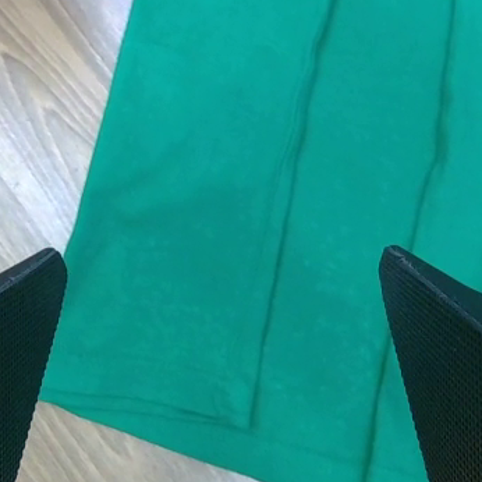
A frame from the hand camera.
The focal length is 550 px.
State whether the green fabric at x=371, y=46 appears left or right of the gripper. right
How far ahead of your fingertips is the green fabric at x=371, y=46, counting only the way the gripper faces? Round it. Spell it out. seventeen centimetres
